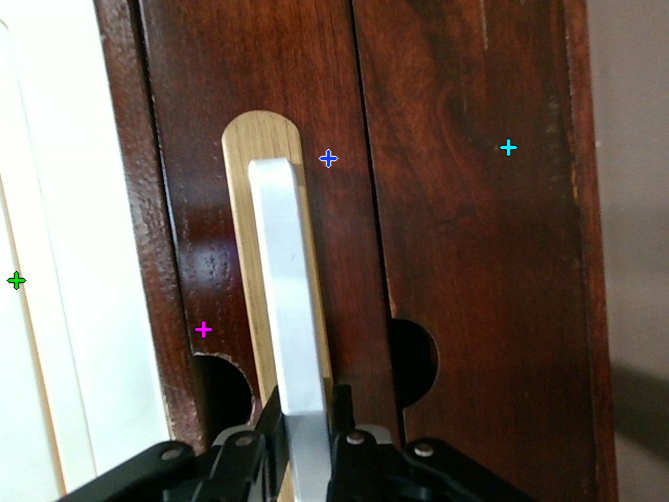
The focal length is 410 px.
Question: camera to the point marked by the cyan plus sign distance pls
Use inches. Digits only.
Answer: 6.6

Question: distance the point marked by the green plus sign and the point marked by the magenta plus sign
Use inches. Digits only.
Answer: 2.7

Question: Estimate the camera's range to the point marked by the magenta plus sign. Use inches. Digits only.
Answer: 6.3

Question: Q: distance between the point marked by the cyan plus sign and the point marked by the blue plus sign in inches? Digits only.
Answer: 3.0

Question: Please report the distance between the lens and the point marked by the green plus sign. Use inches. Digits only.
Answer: 5.8

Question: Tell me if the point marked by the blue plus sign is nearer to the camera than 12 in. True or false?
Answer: True

